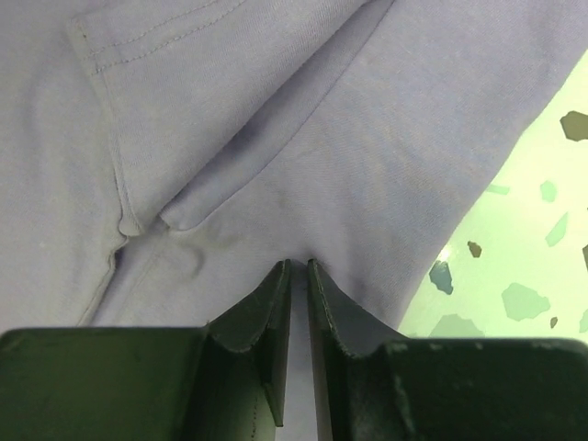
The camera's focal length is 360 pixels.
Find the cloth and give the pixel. <348, 139>
